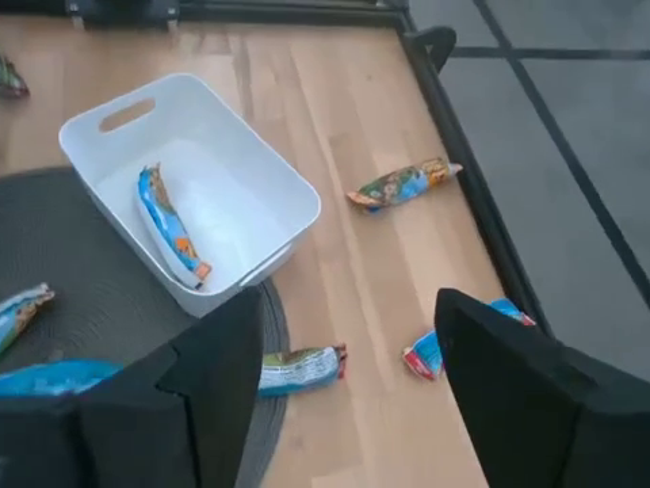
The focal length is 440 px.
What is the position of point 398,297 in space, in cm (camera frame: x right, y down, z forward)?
(7.3, 5.3, 44.2)

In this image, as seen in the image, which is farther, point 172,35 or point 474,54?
point 474,54

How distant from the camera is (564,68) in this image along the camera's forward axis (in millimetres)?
2226

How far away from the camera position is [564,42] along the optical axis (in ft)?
7.633

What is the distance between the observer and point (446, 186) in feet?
1.711

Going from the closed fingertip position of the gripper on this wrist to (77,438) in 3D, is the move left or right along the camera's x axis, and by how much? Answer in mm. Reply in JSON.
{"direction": "left", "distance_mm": 27}

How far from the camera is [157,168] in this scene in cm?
40.7

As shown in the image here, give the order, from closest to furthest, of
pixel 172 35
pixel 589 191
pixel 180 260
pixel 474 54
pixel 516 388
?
1. pixel 516 388
2. pixel 180 260
3. pixel 172 35
4. pixel 589 191
5. pixel 474 54

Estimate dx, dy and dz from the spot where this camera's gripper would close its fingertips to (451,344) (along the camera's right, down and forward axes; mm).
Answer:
(21, 4, -14)

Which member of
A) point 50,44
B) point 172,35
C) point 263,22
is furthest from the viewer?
point 263,22

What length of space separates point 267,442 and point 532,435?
0.324 m

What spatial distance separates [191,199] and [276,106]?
0.167 meters

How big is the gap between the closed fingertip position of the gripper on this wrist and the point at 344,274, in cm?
33.0

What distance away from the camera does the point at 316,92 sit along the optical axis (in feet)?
1.777

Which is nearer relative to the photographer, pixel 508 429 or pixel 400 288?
pixel 508 429

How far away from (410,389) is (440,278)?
4.79 inches

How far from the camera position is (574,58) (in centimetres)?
228.3

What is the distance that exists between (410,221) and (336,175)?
9.7 centimetres

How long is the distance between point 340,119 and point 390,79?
0.110m

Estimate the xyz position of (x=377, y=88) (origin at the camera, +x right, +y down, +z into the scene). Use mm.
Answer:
(67, -202, 570)

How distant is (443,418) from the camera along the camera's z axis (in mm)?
399

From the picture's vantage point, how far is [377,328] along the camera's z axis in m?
0.422

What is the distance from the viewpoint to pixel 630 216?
184.9cm

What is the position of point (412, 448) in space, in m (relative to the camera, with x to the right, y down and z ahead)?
(0.075, 0.176, 0.380)

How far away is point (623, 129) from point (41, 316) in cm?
247.7

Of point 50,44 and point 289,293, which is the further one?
point 50,44

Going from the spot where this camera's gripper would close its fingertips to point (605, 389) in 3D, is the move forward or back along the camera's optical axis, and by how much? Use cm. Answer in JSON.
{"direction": "back", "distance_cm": 4.8}
